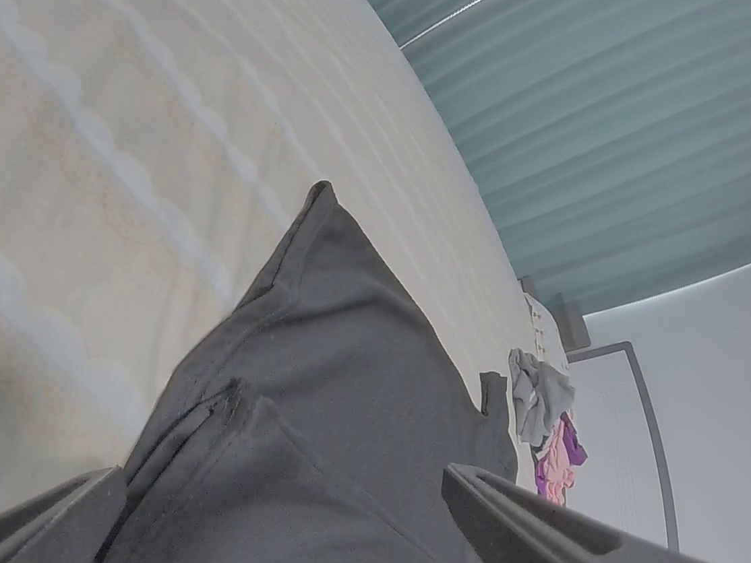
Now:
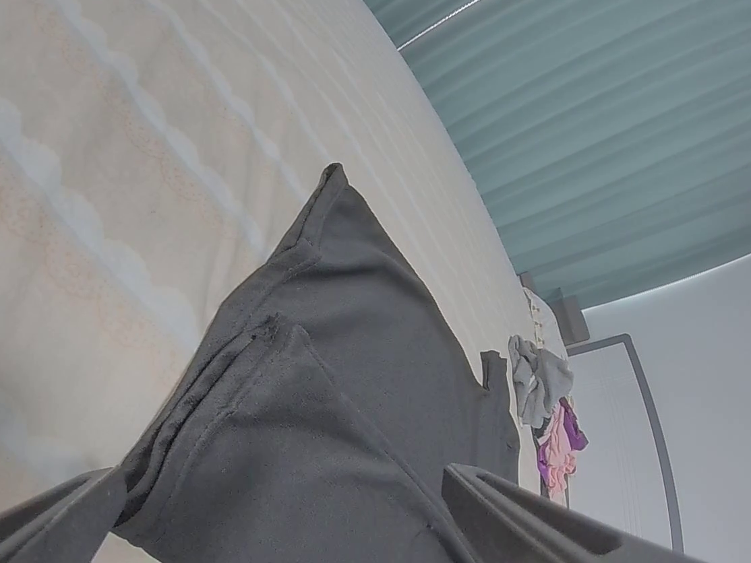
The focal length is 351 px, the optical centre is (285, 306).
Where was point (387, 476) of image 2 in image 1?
[370, 537]
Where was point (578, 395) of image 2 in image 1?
[578, 408]
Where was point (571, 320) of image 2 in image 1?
[572, 326]
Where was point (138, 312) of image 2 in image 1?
[70, 393]
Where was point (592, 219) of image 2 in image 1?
[595, 224]
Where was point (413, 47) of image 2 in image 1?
[416, 46]
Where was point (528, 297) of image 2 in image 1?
[529, 304]
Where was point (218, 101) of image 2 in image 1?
[183, 115]
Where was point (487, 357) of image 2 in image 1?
[486, 378]
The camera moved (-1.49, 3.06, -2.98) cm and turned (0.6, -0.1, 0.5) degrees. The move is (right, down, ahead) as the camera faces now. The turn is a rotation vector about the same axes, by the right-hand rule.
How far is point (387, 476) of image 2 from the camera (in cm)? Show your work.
Same point in image 1: (370, 537)
Lens distortion: too large to triangulate
Estimated depth ≈ 22.3 cm
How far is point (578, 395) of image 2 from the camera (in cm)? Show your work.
Same point in image 1: (578, 408)
Lens distortion: too large to triangulate
Estimated depth ≈ 131.2 cm
